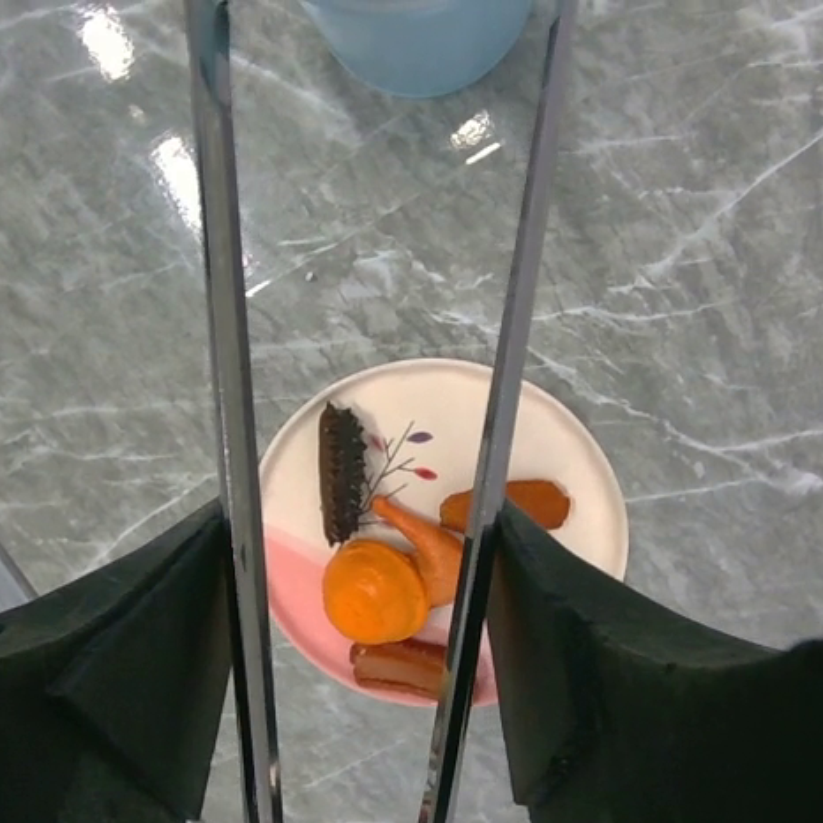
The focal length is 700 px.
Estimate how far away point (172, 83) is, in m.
0.344
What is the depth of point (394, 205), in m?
0.349
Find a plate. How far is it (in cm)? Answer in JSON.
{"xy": [419, 407], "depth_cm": 36.8}
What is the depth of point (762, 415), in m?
0.359
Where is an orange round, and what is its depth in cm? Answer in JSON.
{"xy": [377, 601], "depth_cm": 36.4}
